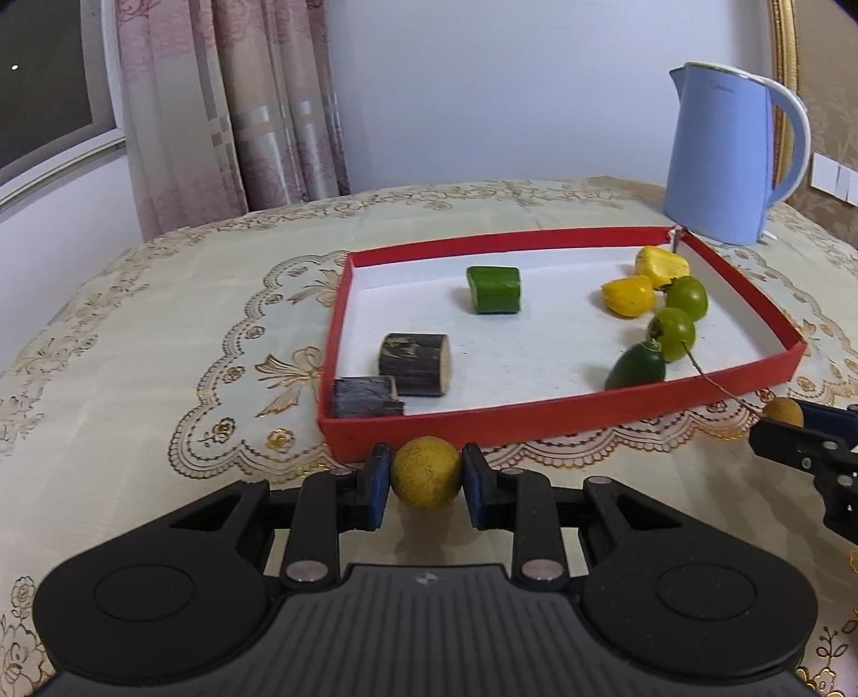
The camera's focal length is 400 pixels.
Query: is the green chunk seen at (496,286) thinner than 10 millimeters across
Yes or no?
Result: No
Query: which one closer to camera, the green chunk seen at (496,286) or the yellow fruit seen at (427,468)?
Result: The yellow fruit
Query: Could you estimate how far the red-rimmed white box is from the camera?
Result: About 239 millimeters
